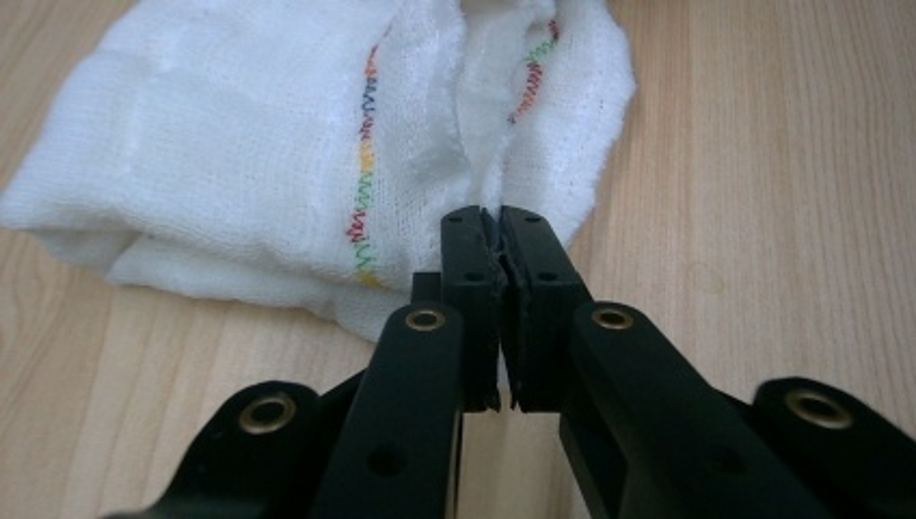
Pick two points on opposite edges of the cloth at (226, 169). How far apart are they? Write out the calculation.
Physical size ≈ 14.6 cm
Edge pixels: (20, 169), (599, 169)
Size in pixels = 599 − 20 = 579 px
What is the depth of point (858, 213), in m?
0.127
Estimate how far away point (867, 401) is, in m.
0.110
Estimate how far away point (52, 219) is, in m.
0.117
